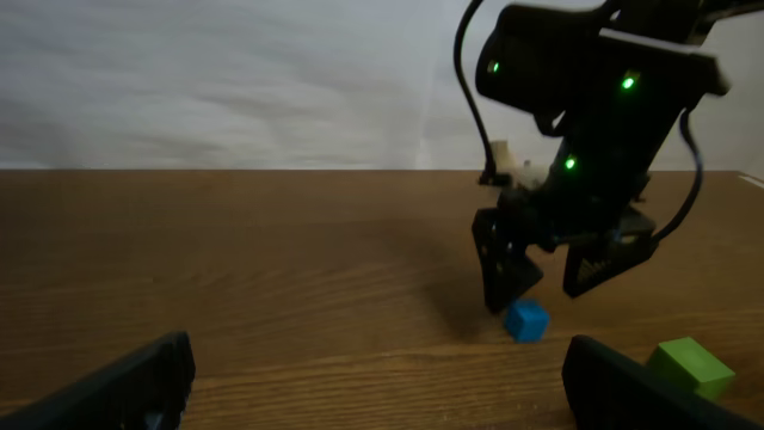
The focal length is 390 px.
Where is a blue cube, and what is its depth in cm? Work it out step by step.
Position in the image: (527, 321)
Endpoints: (505, 321), (548, 321)
Size in pixels = 548 - 505 = 43 px
Actual size ~ 3.7 cm
Distance from the camera = focal length * actual size / size in pixels = 390 * 3.7 / 43 = 33.6 cm
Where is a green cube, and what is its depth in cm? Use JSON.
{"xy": [683, 363], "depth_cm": 18.0}
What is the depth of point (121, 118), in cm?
53.5
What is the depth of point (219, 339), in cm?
31.9
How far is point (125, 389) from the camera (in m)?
0.076
